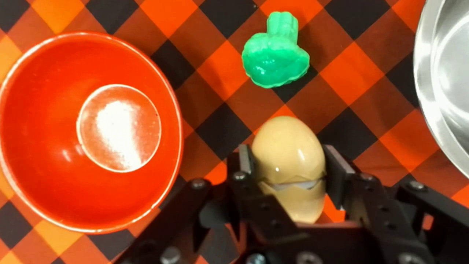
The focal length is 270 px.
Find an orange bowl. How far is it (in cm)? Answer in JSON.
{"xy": [40, 128], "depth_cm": 24.7}
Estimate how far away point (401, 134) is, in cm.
23.8
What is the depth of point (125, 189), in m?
0.25
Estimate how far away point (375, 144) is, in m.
0.24
